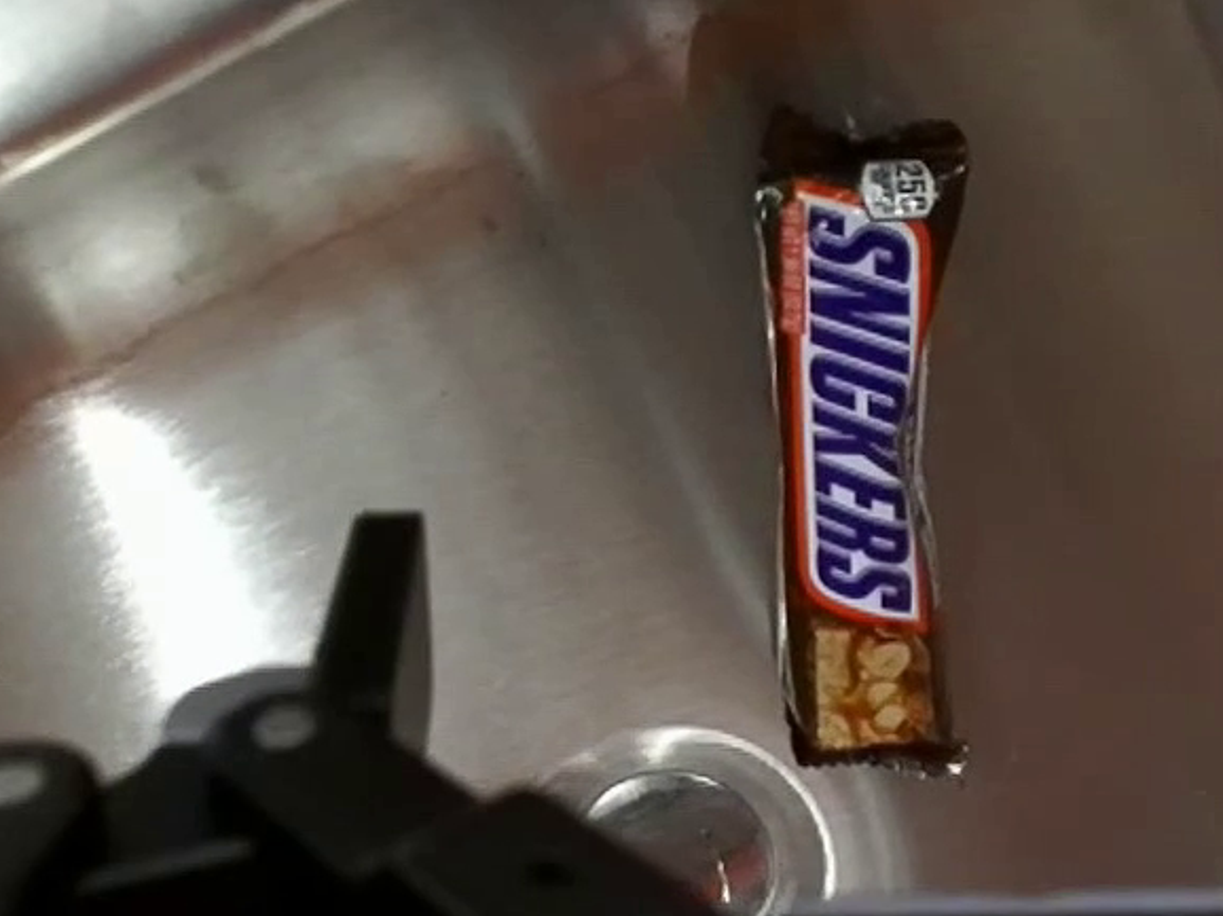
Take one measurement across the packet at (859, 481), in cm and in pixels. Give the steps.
Actual size ≈ 12.2 cm
Edge pixels: (859, 764), (861, 134)
Size in the image = sqrt((861 - 859)^2 + (764 - 134)^2) = 630 px
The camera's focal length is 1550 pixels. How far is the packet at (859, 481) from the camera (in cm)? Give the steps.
Depth = focal length * actual size / size in the image = 1550 * 12.2 / 630 = 30.0 cm
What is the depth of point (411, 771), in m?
0.112
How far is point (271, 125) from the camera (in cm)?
28.9
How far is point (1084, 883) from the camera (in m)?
0.319
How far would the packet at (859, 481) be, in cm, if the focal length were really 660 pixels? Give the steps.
Depth = focal length * actual size / size in the image = 660 * 12.2 / 630 = 12.8 cm
